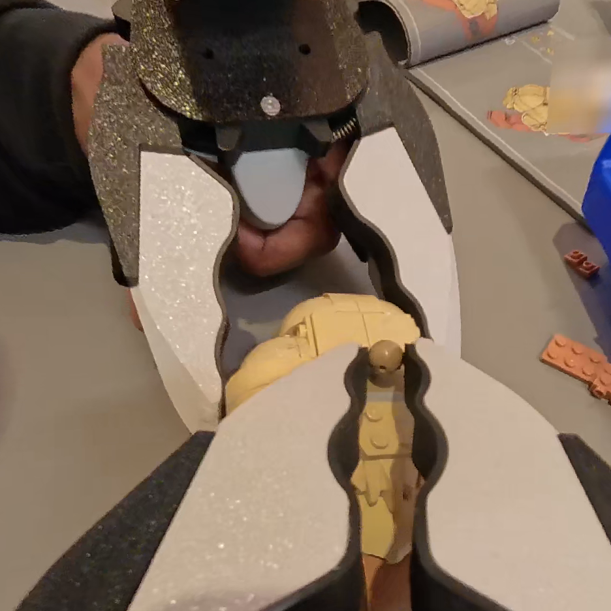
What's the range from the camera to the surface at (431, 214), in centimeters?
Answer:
roughly 18.2 centimeters
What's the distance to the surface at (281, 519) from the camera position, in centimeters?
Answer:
roughly 7.5 centimeters
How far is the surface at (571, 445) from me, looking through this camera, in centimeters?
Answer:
roughly 8.4 centimeters
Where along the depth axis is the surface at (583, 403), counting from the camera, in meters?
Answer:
roughly 0.201 meters
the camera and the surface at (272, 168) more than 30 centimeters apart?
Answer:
no
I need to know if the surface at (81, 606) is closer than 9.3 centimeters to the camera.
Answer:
yes
